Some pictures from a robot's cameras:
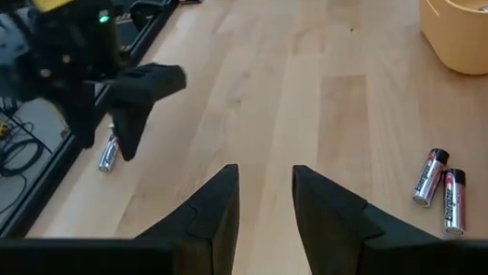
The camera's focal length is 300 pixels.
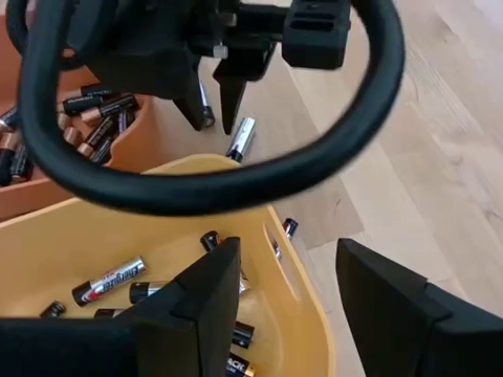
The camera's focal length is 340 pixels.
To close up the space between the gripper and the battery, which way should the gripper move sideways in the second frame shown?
left
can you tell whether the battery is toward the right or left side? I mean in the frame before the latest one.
right
